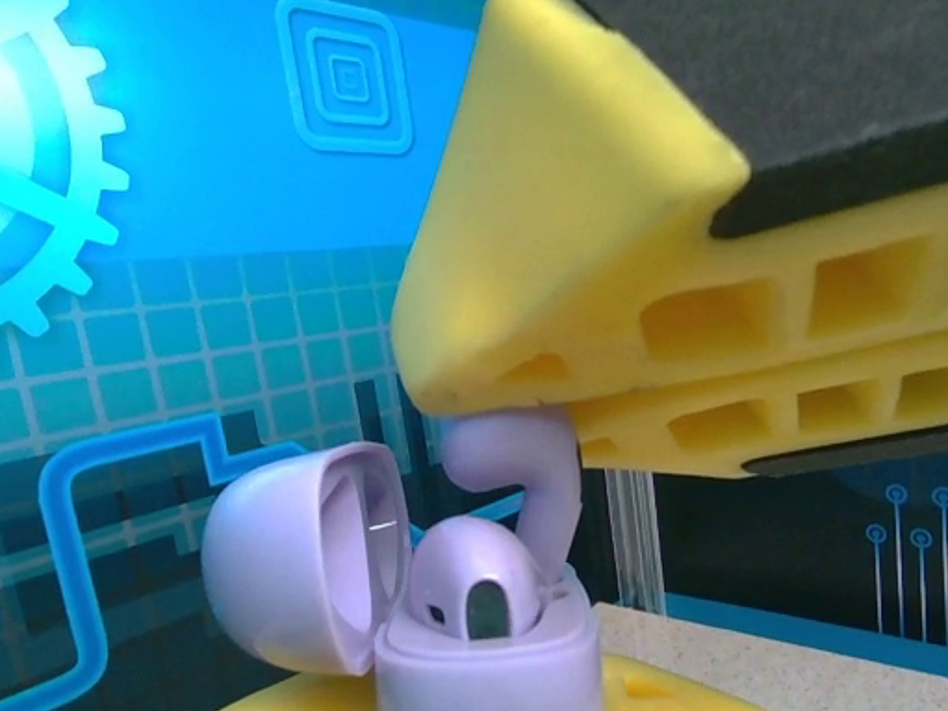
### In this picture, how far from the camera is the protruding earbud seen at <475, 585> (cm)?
6.0

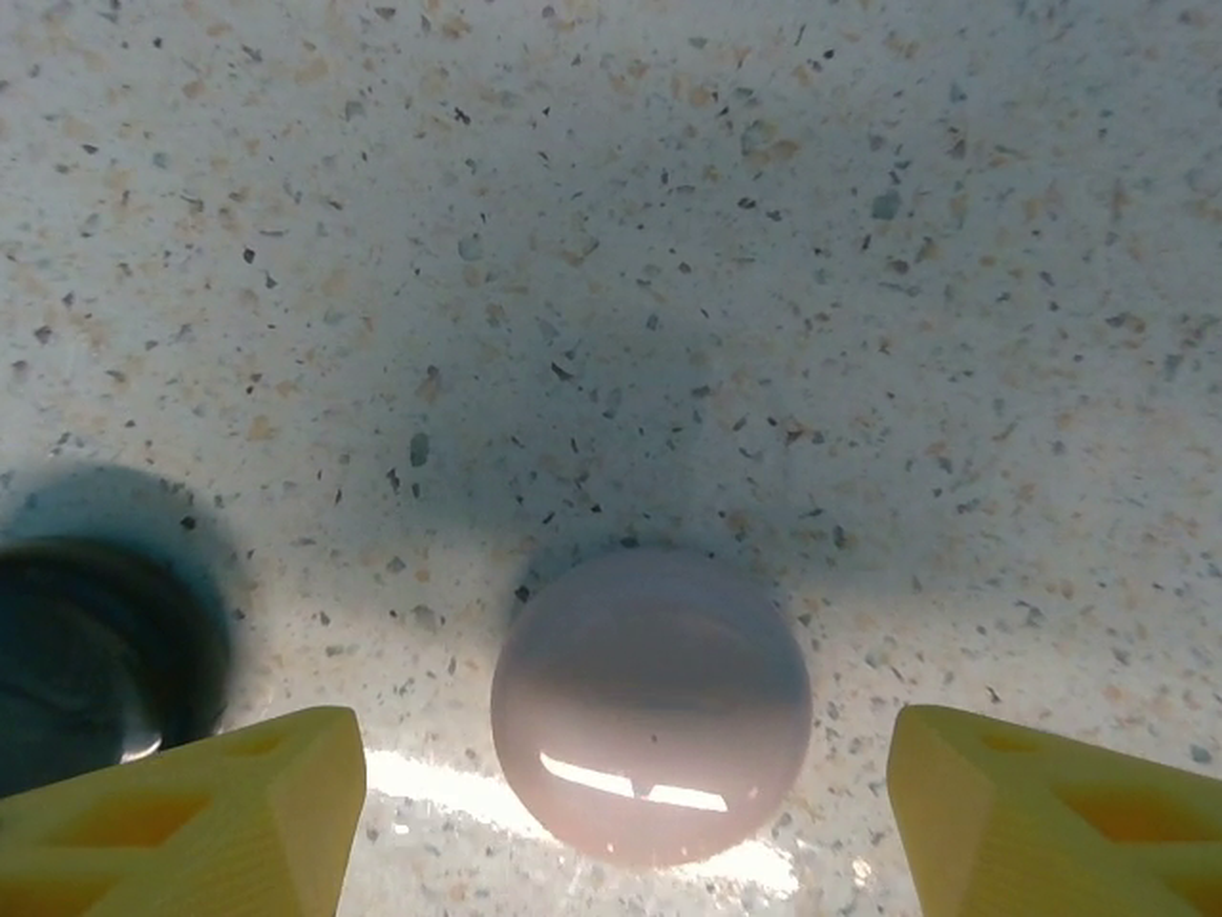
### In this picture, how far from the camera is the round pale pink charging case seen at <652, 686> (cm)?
10.7

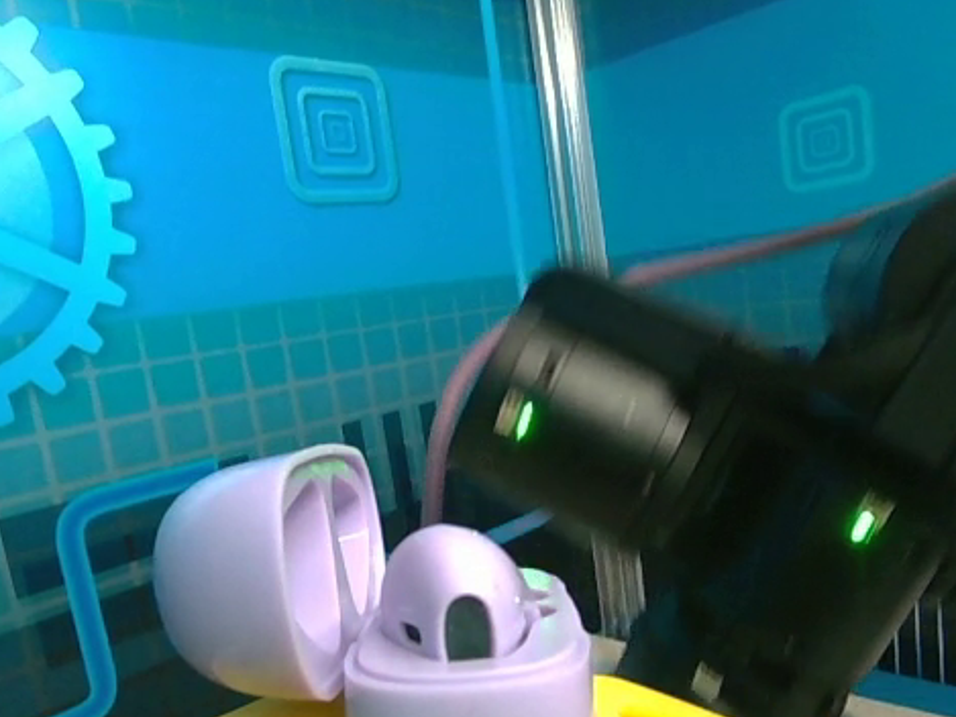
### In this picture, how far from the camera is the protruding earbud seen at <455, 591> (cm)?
5.9

